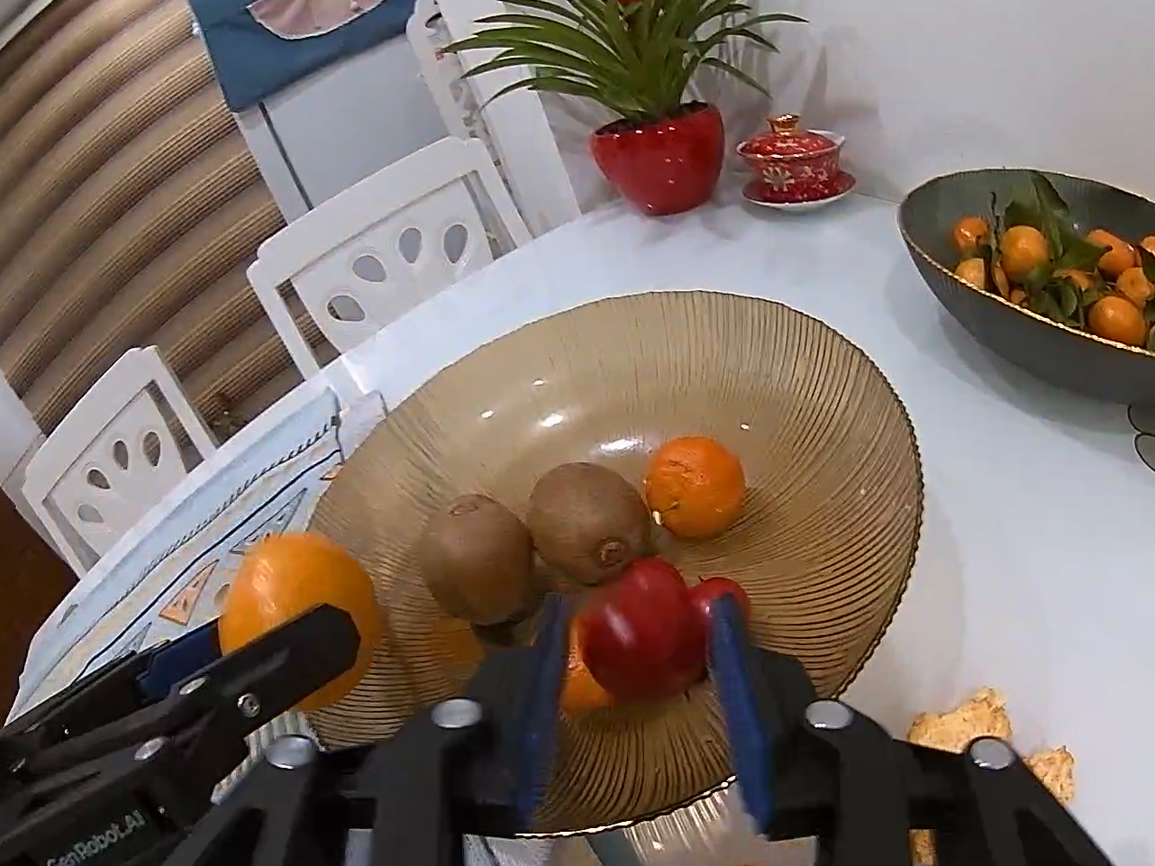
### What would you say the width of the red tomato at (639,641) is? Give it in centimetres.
4.2

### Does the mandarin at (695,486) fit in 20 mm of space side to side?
no

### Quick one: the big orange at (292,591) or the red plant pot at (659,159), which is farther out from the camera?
red plant pot

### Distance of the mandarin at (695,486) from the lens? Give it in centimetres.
23.8

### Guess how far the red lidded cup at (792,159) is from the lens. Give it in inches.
17.6

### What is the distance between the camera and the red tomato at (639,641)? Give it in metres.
0.177

